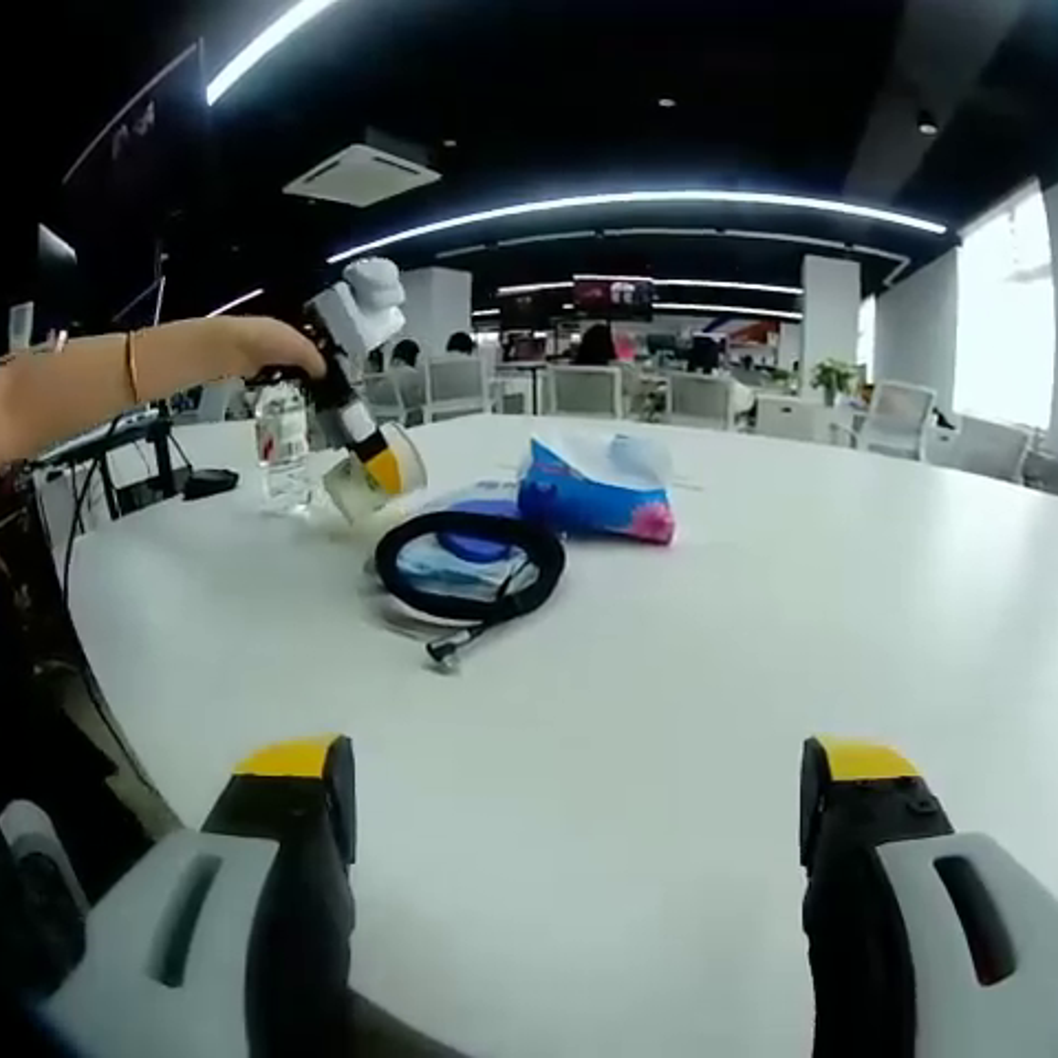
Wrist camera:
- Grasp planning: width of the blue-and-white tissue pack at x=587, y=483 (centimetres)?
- 8.4 cm.
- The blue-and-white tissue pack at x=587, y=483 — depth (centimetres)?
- 39.3 cm.
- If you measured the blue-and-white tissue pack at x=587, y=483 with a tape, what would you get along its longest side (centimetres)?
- 12.4 cm.
